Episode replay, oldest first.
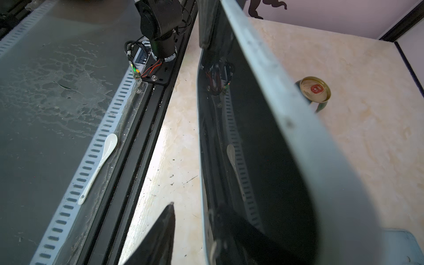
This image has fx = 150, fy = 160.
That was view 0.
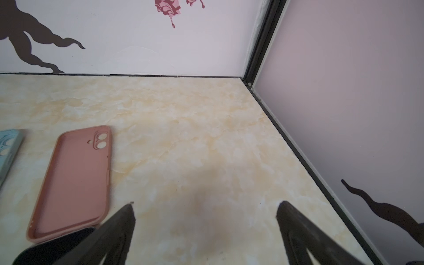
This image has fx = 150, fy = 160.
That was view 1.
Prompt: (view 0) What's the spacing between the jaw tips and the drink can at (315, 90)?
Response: 281 mm

